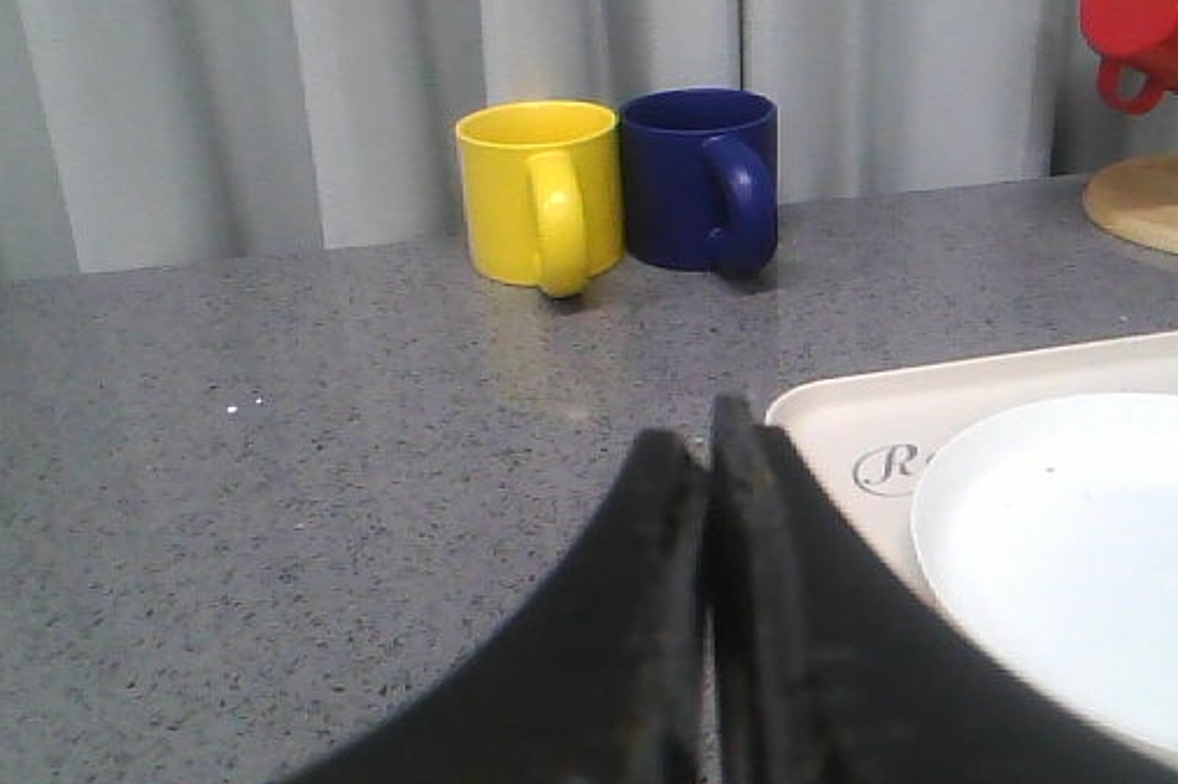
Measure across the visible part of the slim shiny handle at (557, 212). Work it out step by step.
True size ≈ 7.5 cm
Opposite edges: (551, 151), (566, 297)
Size in pixels = √((566 − 551)² + (297 − 151)²) = 147 px
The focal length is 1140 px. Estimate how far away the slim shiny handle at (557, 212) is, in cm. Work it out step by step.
Depth = focal length × true size / size in pixels = 1140 × 7.5 / 147 = 58.2 cm
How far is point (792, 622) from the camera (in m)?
0.080
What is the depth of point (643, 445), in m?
0.114
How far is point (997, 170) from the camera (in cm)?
73.7
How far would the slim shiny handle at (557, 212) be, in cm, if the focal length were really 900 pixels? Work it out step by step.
Depth = focal length × true size / size in pixels = 900 × 7.5 / 147 = 45.9 cm
